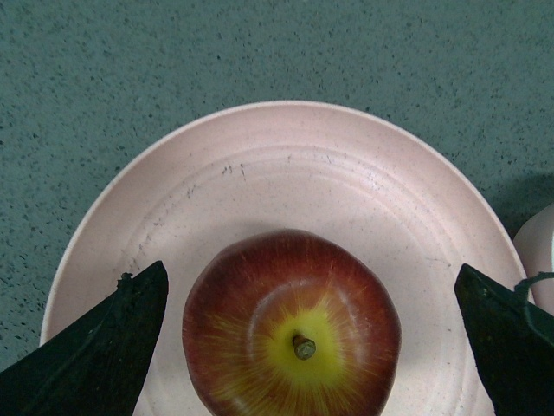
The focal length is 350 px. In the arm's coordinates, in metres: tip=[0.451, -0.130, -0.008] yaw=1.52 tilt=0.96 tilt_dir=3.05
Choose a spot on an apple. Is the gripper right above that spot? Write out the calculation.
Apple: pixel (291, 325)
Spot straight below the gripper: (306, 283)
Gap right in the image ≈ -0.004 m
Gap up in the image ≈ -0.013 m
Image right, in the arm's axes = (cos(yaw), sin(yaw)) = (cos(1.52), sin(1.52)) = (0.051, 0.999)
Image up, in the arm's axes = (-sin(yaw), cos(yaw)) = (-0.999, 0.051)
Move = gap right × image right + gap up × image up = -0.004 × (0.051, 0.999) + (-0.013) × (-0.999, 0.051) = (0.013, -0.005) m
New position = tip + move = (0.451, -0.130) + (0.013, -0.005) = (0.464, -0.135) m
Distance to move = √(0.013² + (-0.005)²) = 0.014 m
Lined up (within 0.02 m)? 0.014 < 0.02, so yes
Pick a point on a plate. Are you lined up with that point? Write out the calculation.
Plate: pixel (330, 171)
Spot straight below the gripper: (306, 283)
Gap right in the image ≈ 0.026 m
Gap up in the image ≈ 0.080 m
Image right, in the arm's axes = (cos(yaw), sin(yaw)) = (cos(1.52), sin(1.52)) = (0.051, 0.999)
Image up, in the arm's axes = (-sin(yaw), cos(yaw)) = (-0.999, 0.051)
Move = gap right × image right + gap up × image up = 0.026 × (0.051, 0.999) + 0.080 × (-0.999, 0.051) = (-0.079, 0.030) m
New position = tip + move = (0.451, -0.130) + (-0.079, 0.030) = (0.372, -0.100) m
Distance to move = √((-0.079)² + 0.030²) = 0.085 m
Lined up (within 0.02 m)? 0.085 ≥ 0.02, so no
